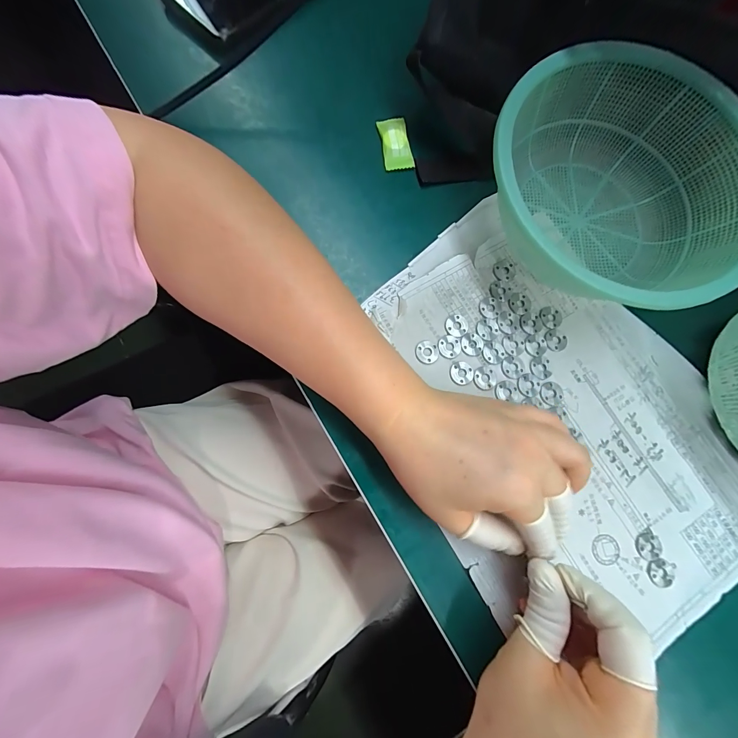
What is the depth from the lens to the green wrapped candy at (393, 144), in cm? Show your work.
Edge pixels: (390, 119), (400, 170)
Real span across the line of sight ~ 4.3 cm
Span in the image = sqrt((400 - 390)**2 + (170 - 119)**2) = 52 px
Focal length ~ 340 px
Depth = focal length * real span / span in the image = 340 * 4.3 / 52 = 28.1 cm
